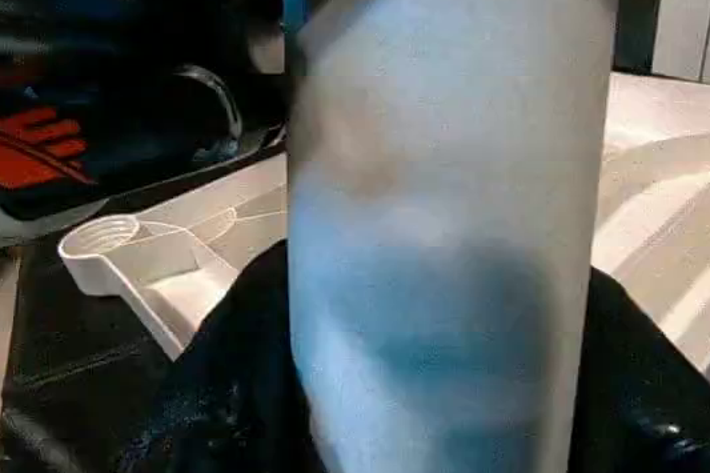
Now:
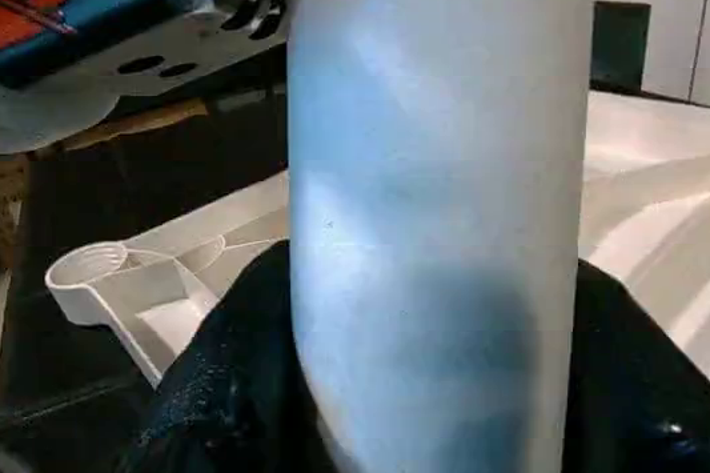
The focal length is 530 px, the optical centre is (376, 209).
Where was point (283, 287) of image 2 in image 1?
on the gripper
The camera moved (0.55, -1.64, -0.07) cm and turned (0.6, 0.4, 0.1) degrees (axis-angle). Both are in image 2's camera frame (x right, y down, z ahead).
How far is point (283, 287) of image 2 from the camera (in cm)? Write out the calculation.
In image 1: it moves with the camera, so can't triangulate
Estimated depth ≈ 8.3 cm
